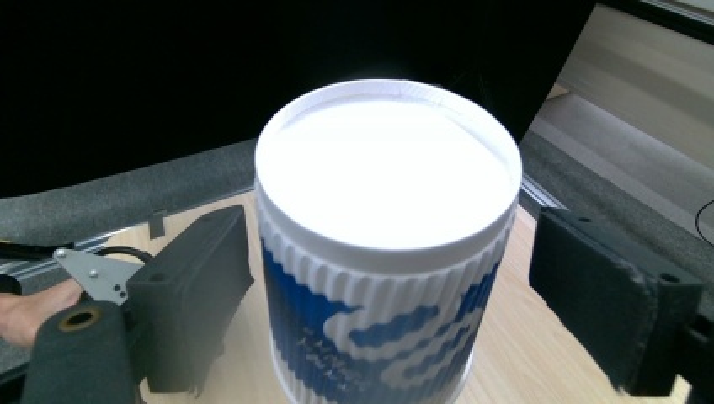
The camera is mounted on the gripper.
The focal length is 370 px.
[request] What depth does the camera see the point at (31, 243) at?
[reply] The z-distance from the camera to the point at (31, 243) is 4.3 ft.
[request] delta depth the point at (532, 100) vs the top cup at (383, 244)?
[reply] The front-to-back separation from the top cup at (383, 244) back to the point at (532, 100) is 4.5 ft.
[request] Say which is more distant from the camera: the point at (37, 263) or the point at (59, 298).
[reply] In terms of distance to the camera, between the point at (37, 263) and the point at (59, 298) the larger belongs to the point at (37, 263).
[request] Camera-to-point at (709, 261) range?
[reply] Relative to the camera, the point at (709, 261) sits at a depth of 4.4 ft.
[request] Need to know the nearer one: the point at (627, 135) or the point at (682, 116).
[reply] In the depth comparison of the point at (627, 135) and the point at (682, 116), the closer one is the point at (682, 116).
